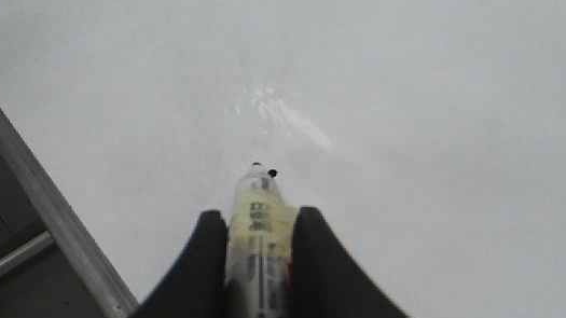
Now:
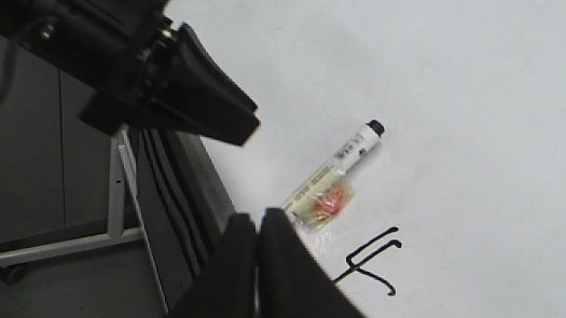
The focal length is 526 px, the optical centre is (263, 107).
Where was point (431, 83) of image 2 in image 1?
out of view
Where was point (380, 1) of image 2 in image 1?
out of view
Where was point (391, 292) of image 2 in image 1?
hidden
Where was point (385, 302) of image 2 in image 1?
hidden
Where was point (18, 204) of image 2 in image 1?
out of view
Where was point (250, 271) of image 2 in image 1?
on the gripper
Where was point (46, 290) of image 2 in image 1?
[22, 303]
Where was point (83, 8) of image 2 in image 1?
moved
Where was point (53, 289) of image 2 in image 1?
[28, 299]
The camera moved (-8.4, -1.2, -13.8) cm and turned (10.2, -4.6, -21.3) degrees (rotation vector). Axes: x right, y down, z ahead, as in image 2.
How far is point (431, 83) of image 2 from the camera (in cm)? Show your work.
In image 1: out of view, so can't triangulate
Depth by eye ≈ 40.4 cm
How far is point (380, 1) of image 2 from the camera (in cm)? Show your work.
In image 1: out of view, so can't triangulate
Depth by eye ≈ 47.5 cm
